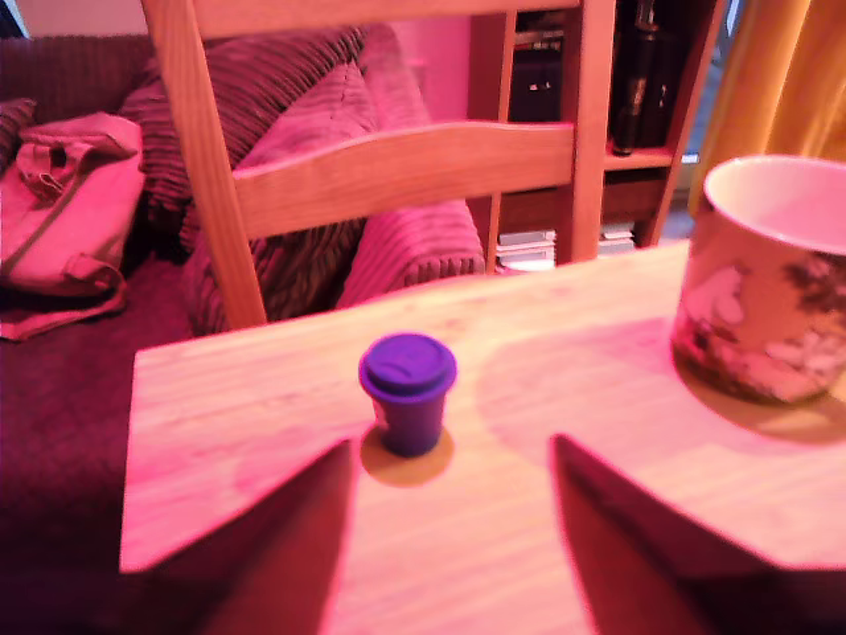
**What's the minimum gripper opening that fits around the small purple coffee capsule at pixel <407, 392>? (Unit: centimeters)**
3.1 centimeters

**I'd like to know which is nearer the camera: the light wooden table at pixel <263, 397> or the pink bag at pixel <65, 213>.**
The light wooden table

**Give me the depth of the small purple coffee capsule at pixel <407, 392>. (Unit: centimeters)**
20.6 centimeters

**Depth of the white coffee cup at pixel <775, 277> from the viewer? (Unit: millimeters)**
218 millimeters

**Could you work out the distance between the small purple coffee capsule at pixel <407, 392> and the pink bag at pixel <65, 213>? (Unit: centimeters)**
84.3 centimeters

